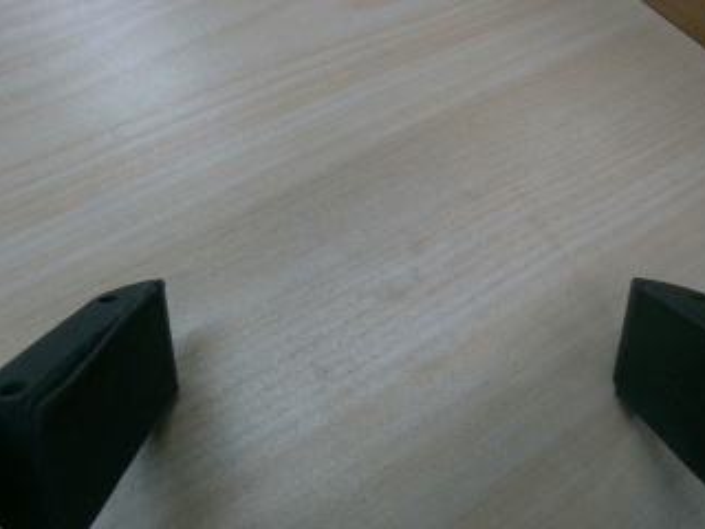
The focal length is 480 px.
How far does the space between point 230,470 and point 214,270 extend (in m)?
0.043

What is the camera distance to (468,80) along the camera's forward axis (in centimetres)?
13.8

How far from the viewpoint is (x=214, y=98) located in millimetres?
134

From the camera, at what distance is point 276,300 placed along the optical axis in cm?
10.6

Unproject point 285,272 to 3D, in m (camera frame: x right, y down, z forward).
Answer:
(-0.015, 0.002, 0.109)

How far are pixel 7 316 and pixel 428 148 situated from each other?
0.349ft

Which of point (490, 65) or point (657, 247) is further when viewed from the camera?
point (490, 65)

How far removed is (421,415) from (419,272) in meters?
0.032

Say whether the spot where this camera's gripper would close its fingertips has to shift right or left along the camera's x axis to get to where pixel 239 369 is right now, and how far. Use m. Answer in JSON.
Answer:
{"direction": "left", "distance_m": 0.034}

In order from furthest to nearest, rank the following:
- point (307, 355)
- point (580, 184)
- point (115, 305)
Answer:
point (580, 184), point (307, 355), point (115, 305)

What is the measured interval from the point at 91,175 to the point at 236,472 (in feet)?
0.270

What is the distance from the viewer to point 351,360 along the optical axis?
0.100 m

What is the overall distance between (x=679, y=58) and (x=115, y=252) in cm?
16.8

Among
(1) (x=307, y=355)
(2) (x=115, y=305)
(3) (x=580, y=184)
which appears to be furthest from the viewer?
(3) (x=580, y=184)

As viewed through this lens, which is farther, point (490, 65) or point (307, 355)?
point (490, 65)

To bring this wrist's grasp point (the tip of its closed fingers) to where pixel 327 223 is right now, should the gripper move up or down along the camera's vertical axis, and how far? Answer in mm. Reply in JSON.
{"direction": "up", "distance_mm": 17}

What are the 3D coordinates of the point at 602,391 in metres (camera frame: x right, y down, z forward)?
(0.051, 0.026, 0.097)

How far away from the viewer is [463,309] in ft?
0.346

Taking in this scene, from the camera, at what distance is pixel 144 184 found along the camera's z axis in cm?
12.0

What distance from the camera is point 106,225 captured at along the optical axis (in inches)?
4.52

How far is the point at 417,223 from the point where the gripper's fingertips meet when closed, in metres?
0.018

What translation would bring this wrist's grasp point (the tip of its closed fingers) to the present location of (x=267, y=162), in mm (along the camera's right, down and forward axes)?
(-33, -34, 10)

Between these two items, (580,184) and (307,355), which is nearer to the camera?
(307,355)

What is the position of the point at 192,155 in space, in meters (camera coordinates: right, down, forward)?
(-0.042, -0.028, 0.125)

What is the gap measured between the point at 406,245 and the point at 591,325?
0.044 metres

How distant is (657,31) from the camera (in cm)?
14.7

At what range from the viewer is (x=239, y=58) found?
141mm
